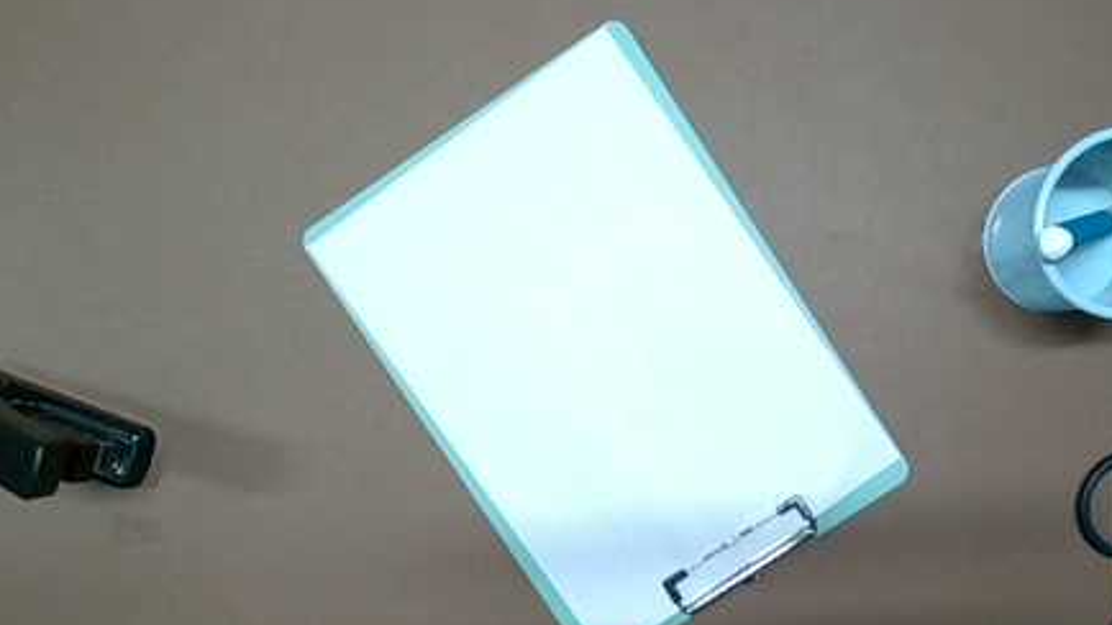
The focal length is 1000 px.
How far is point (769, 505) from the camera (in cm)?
57.9
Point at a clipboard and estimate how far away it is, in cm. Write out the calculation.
Location: (559, 283)
Edge pixels: (459, 127), (757, 575)
Apparent span = sqrt((757 - 459)**2 + (575 - 127)**2) = 538 px
Real span ~ 30.8 cm
Depth = focal length * real span / apparent span = 1000 * 30.8 / 538 = 57.2 cm
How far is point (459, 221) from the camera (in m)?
0.567
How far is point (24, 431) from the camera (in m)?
0.500
